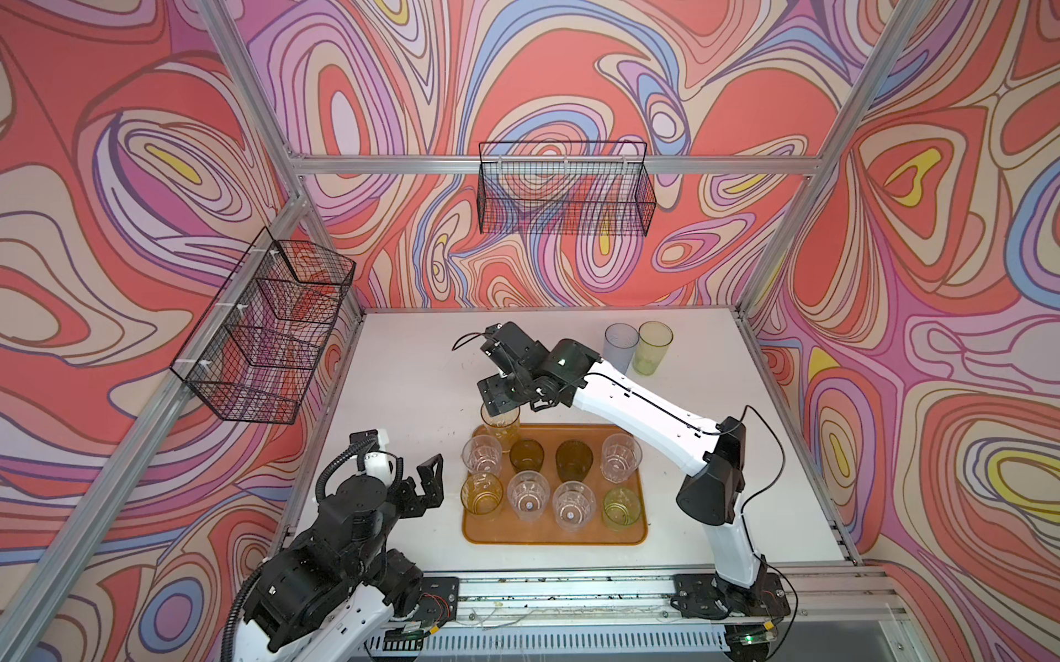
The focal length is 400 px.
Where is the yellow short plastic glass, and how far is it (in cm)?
(481, 493), 87.0 cm
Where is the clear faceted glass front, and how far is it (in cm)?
(528, 491), 87.0 cm
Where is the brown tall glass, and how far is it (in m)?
(573, 457), 0.849 m
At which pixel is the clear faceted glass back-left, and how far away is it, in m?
(483, 454), 0.912 m
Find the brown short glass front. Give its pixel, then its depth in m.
(525, 454), 0.858 m
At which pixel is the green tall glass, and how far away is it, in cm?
(655, 337), 98.3 cm
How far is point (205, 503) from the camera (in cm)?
69.2
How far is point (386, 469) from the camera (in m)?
0.578
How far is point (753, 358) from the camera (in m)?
1.128
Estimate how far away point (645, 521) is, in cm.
83.3
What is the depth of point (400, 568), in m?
0.660
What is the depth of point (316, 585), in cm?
44.5
